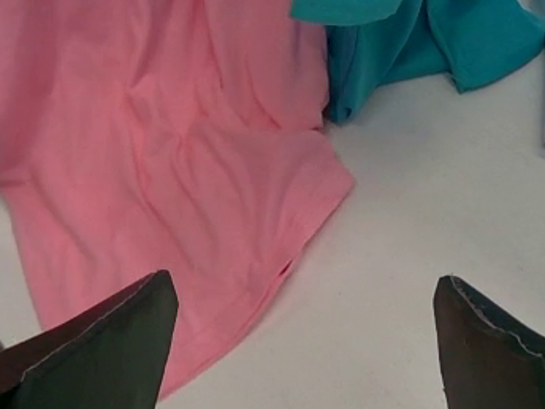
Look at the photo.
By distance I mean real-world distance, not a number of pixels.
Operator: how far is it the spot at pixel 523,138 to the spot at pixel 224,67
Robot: 25.4 cm
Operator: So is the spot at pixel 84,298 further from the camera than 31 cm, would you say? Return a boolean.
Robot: true
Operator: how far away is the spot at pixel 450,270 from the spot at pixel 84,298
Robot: 27.8 cm
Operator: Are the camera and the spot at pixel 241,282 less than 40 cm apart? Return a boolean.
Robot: false
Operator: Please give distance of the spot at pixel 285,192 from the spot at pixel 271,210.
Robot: 1.8 cm
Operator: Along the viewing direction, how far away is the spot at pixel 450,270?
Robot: 44.5 cm
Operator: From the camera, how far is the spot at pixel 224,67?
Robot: 52.0 cm
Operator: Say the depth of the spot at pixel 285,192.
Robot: 50.1 cm
